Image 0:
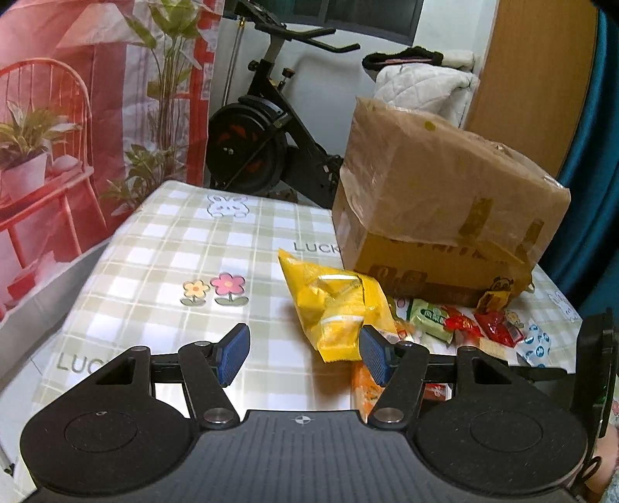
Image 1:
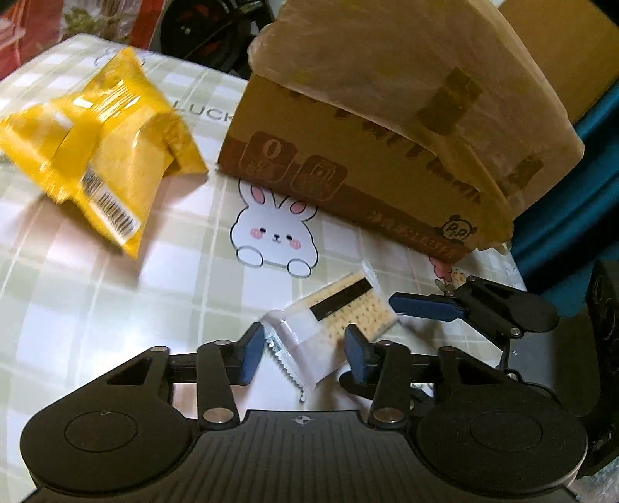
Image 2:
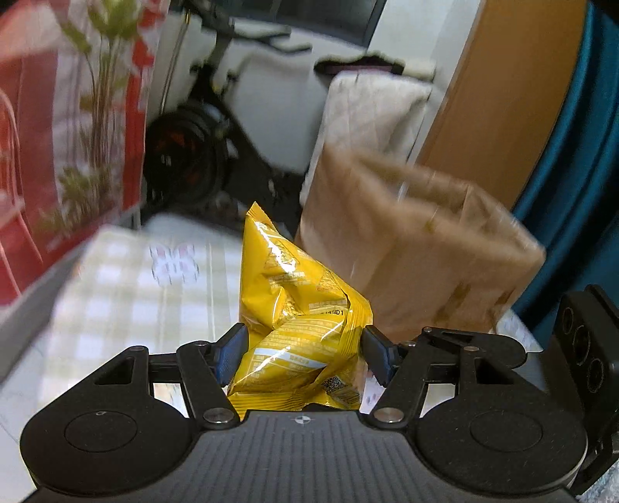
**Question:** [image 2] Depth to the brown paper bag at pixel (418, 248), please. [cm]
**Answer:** 21.6 cm.

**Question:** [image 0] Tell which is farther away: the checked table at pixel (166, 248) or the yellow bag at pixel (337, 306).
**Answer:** The checked table.

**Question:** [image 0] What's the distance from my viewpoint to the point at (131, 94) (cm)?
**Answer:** 62.4 cm.

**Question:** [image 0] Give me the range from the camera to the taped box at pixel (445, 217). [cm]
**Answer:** 28.9 cm.

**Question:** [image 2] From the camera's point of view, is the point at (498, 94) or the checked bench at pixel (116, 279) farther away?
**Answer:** The point at (498, 94).

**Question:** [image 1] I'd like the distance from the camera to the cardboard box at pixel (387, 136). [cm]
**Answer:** 17.7 cm.

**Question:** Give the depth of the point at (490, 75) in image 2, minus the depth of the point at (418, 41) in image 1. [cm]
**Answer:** 37.1 cm.

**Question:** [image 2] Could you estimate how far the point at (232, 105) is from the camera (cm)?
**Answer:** 125.3 cm.

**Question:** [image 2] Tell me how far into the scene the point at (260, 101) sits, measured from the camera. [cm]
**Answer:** 121.8 cm.

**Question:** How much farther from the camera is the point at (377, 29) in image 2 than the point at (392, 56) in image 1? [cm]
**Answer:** 82.3 cm.

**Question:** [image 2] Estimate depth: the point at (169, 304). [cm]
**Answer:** 33.9 cm.

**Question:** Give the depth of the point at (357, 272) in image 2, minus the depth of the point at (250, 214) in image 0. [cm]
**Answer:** -21.6 cm.

